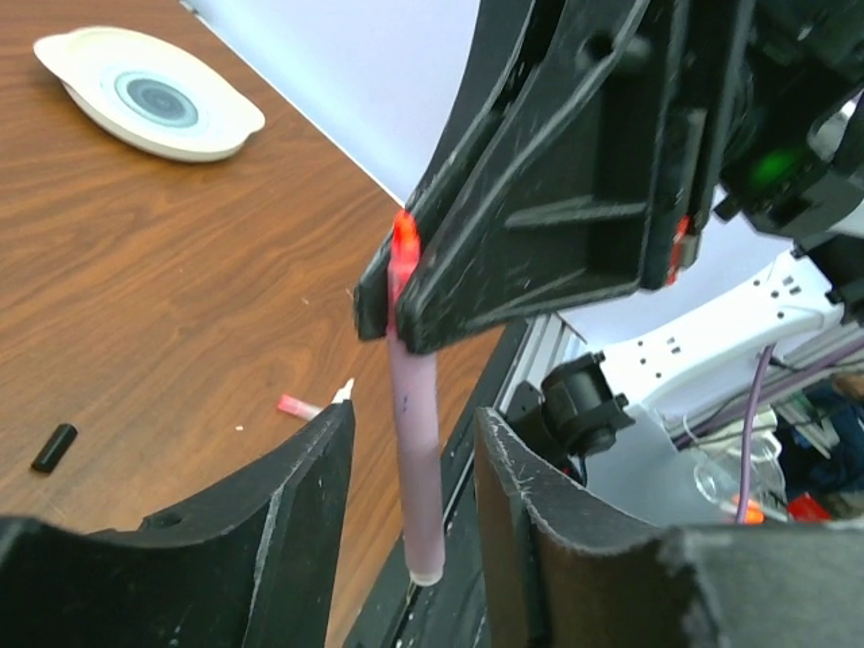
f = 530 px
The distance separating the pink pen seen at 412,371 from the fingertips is 0.029 meters.
